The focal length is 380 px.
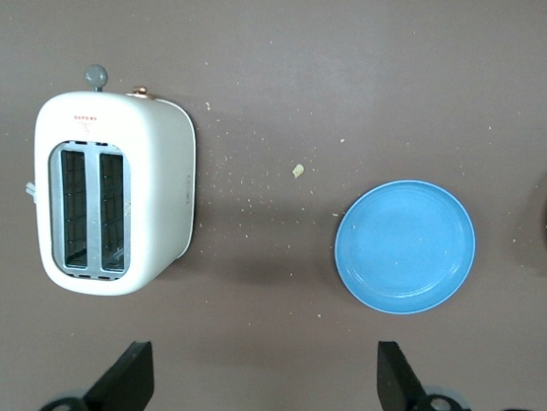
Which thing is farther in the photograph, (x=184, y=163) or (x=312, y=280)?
(x=312, y=280)

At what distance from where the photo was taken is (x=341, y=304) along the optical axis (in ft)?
1.903

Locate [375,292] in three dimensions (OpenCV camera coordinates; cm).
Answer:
(15.2, 12.9, 56.1)

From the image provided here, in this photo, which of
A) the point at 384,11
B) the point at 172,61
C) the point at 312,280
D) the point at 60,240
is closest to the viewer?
the point at 60,240

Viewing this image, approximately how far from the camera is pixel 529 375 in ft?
1.896

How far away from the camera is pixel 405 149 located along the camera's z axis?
52.8 cm

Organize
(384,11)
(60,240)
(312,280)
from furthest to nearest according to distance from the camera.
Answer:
1. (312,280)
2. (384,11)
3. (60,240)

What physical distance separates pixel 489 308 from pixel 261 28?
1.732ft

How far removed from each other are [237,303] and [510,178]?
44.0 cm

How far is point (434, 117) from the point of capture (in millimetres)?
517

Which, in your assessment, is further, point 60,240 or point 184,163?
point 184,163

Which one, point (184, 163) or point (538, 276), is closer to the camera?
point (184, 163)

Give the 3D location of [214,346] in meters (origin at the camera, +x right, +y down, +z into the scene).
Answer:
(-0.093, 0.224, 0.611)

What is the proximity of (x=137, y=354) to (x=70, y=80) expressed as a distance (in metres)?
0.525

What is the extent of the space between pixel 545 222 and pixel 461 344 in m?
0.222

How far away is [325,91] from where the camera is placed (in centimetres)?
52.2

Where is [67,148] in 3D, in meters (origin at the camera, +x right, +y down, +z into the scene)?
(-0.213, -0.059, 0.402)

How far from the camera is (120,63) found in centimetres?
53.7

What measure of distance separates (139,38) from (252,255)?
1.126 feet

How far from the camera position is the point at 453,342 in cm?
57.8

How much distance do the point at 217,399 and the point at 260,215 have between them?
1.051 ft

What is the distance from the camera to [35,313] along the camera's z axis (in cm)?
62.4

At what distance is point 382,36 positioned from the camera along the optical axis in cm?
50.2
